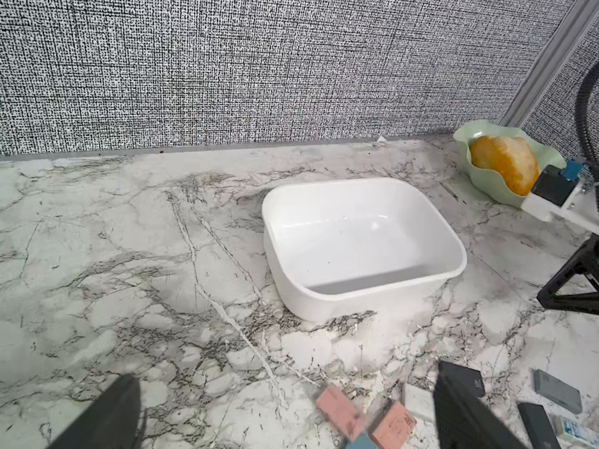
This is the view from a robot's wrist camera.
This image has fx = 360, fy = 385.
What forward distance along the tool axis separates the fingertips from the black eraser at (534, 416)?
16.6 centimetres

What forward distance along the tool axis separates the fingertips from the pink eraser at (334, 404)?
15.4 centimetres

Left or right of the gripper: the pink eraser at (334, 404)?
right

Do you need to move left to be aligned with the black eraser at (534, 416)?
no

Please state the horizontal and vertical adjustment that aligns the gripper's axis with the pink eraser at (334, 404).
right by 5.1 centimetres, down by 23.9 centimetres

